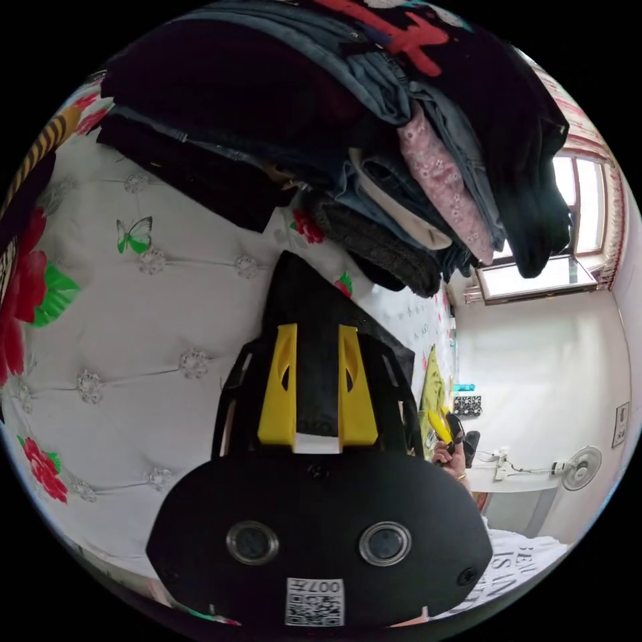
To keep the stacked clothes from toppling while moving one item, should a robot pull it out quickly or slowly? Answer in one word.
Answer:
Slowly
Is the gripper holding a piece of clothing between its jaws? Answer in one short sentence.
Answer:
No, there is no clothing between the gripper's jaws.
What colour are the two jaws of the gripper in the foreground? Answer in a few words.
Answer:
Bright yellow
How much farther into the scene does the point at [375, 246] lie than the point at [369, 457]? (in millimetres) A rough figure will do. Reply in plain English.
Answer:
Relative to the point at [369, 457], the point at [375, 246] is further back by 255 millimeters.
